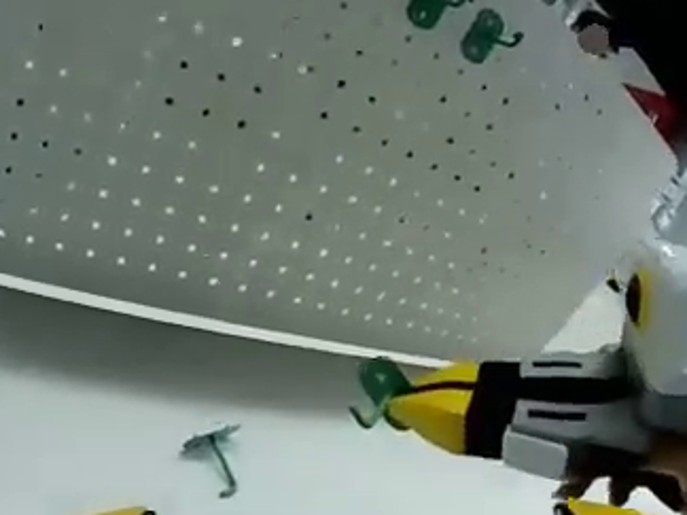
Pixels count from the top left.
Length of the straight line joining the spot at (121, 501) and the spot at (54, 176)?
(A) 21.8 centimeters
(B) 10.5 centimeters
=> A
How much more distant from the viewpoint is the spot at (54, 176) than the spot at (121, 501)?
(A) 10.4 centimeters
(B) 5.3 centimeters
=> B
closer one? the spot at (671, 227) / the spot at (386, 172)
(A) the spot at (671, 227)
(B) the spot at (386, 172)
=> B
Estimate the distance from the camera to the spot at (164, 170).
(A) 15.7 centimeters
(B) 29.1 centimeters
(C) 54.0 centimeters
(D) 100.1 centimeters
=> B
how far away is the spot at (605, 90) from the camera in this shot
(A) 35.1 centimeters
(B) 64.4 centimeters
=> A
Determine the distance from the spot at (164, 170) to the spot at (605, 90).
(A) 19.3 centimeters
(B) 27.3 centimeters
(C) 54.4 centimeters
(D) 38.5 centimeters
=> D
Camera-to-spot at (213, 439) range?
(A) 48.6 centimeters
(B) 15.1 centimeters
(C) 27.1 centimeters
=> C
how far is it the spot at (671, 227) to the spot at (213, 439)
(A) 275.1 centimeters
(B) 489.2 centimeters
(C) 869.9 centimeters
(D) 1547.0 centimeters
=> B
